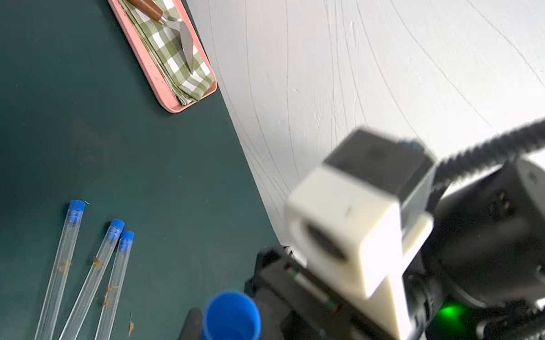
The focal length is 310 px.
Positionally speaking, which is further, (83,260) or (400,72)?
(400,72)

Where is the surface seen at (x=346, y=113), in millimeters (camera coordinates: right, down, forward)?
(150, -114, 678)

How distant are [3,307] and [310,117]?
0.602 m

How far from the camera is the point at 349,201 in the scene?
0.348 feet

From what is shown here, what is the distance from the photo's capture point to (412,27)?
0.606 meters

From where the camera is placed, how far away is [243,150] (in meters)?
0.769

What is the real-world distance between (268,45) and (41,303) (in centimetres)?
60.9

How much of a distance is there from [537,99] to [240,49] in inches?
21.66

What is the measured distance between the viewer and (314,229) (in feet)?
0.351

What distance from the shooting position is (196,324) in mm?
84

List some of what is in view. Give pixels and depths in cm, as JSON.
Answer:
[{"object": "capped test tube", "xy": [230, 332], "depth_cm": 7.6}]

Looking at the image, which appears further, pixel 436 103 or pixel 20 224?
pixel 436 103

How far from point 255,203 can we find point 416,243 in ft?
1.902

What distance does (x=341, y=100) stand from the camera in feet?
2.210

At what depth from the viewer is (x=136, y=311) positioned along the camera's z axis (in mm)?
347

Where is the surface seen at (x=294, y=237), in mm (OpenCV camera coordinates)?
(7, 23, 118)

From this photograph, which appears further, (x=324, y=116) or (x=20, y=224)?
(x=324, y=116)

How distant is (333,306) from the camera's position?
0.157 metres
